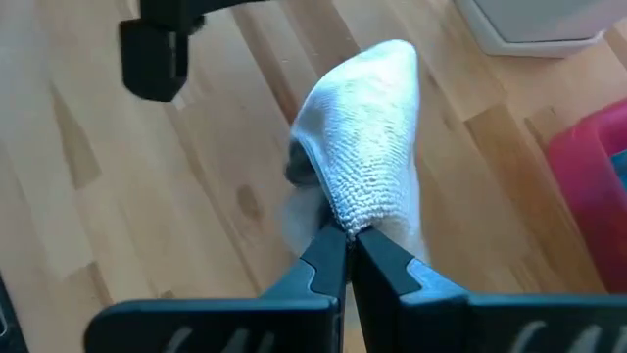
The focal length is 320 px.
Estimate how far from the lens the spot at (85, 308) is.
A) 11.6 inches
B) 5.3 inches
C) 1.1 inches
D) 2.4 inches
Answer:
A
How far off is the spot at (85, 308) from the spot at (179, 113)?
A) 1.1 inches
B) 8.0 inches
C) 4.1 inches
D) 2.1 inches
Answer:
B
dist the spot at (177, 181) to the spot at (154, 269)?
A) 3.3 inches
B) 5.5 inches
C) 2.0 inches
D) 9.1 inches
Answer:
A
